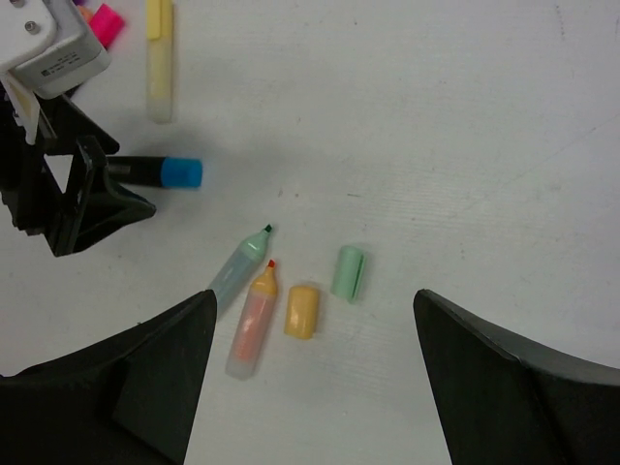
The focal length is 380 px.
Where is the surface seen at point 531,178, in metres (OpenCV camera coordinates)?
(0.160, -0.045, 0.282)

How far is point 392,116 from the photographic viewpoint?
308 mm

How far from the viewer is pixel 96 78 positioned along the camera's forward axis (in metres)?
0.379

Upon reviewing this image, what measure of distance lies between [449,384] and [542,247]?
214 millimetres

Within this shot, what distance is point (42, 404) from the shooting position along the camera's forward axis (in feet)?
0.184

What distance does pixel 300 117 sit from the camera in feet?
1.070

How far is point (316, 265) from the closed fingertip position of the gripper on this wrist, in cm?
16.8

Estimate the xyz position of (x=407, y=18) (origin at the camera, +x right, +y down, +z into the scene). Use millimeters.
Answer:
(73, -180, 309)

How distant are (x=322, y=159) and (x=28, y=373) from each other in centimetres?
27.0

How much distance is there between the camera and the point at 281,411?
1.045ft

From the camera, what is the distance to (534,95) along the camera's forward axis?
0.285 meters

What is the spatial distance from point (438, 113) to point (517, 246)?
11.9cm

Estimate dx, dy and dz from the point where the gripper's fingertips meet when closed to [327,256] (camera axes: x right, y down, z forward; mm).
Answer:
(10, -3, 166)

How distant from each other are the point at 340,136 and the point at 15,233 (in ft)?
1.162

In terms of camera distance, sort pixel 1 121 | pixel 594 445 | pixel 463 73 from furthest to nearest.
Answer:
pixel 463 73
pixel 1 121
pixel 594 445

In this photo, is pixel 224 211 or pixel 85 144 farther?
pixel 224 211

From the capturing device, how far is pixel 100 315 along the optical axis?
365mm

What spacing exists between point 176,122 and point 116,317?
0.633 feet

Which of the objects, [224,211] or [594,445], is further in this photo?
[224,211]

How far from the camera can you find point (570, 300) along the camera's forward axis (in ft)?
0.894

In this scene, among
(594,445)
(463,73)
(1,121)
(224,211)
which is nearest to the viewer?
(594,445)

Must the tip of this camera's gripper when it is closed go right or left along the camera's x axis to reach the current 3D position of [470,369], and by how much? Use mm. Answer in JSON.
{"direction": "right", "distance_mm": 40}

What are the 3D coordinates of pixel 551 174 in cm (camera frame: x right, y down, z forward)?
(17.3, -4.7, 27.9)

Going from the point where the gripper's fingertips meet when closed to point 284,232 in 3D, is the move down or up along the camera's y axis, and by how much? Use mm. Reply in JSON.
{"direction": "up", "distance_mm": 23}

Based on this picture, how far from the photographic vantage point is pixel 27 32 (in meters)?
0.177

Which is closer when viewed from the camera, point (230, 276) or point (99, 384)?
point (99, 384)

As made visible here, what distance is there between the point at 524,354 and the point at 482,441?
0.92 inches
